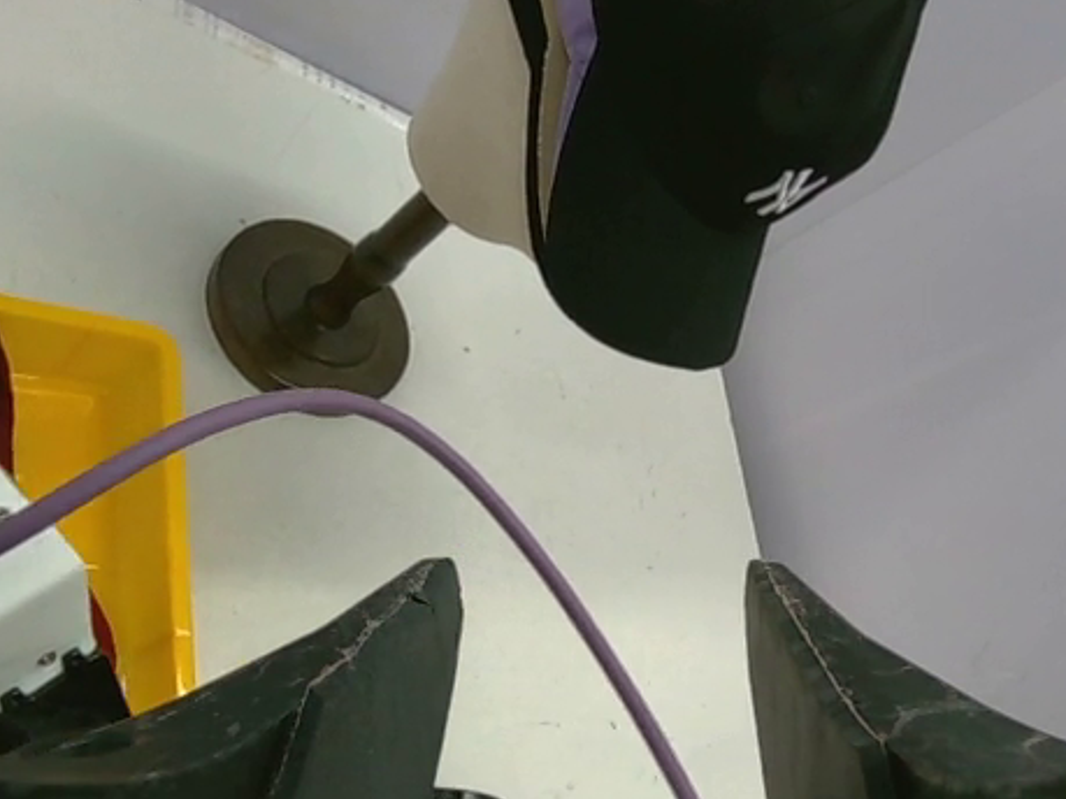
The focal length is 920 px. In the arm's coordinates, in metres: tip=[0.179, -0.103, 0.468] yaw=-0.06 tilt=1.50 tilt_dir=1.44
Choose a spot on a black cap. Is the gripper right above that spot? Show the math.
Black cap: at (739, 40)
Going straight down, the gripper lands: below the picture
Gap right in the picture ≈ 0.085 m
Gap up in the picture ≈ 0.282 m
Picture right, in the arm's axes = (cos(yaw), sin(yaw)) = (cos(-0.06), sin(-0.06)) = (0.998, -0.060)
Picture up, in the arm's axes = (-sin(yaw), cos(yaw)) = (0.060, 0.998)
Move = gap right × picture right + gap up × picture up = 0.085 × (0.998, -0.060) + 0.282 × (0.060, 0.998) = (0.102, 0.276) m
Target = tip + move = (0.179, -0.103) + (0.102, 0.276) = (0.281, 0.173) m
Length of the move = √(0.102² + 0.276²) = 0.294 m
Lined up (within 0.02 m)? 0.294 ≥ 0.02, so no
